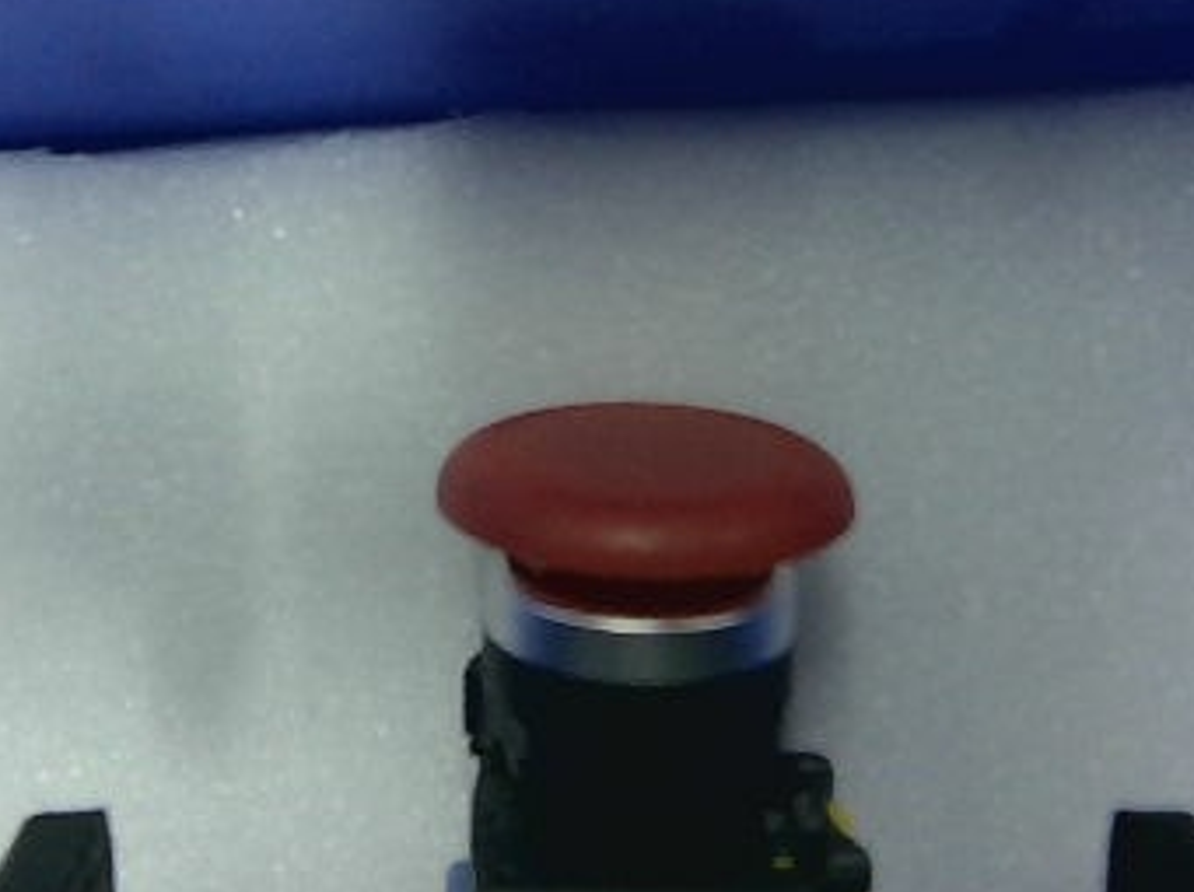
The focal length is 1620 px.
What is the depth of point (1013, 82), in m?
0.167
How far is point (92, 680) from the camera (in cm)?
17.4
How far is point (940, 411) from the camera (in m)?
0.169
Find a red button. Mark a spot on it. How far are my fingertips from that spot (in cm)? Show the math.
Where the fingertips would meet: pixel (625, 843), depth ≈ 16.0 cm
Red button: pixel (649, 508), depth ≈ 14.1 cm
Forward = object depth - fingertip depth = 14.1 - 16.0 = -1.9 cm
Right of the fingertips ≈ 0.1 cm
Down from the fingertips ≈ -3.6 cm
Distance = sqrt(forward^2 + right^2 + down^2) = sqrt((-1.9)^2 + 0.1^2 + (-3.6)^2) = 4.1 cm
